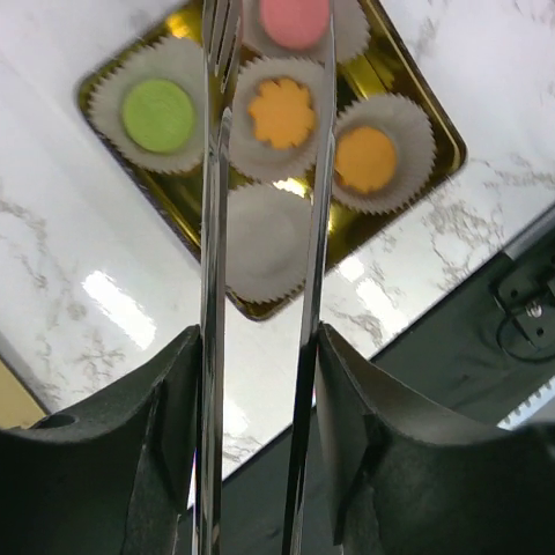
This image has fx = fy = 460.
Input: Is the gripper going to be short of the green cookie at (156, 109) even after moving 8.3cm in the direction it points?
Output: yes
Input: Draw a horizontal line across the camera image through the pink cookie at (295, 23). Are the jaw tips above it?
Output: No.
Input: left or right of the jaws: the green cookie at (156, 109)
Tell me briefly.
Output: Left, no doubt.
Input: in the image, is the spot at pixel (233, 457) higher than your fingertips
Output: No.
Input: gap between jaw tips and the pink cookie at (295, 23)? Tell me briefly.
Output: That's about 22.4cm.
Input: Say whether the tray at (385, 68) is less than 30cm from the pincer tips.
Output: yes
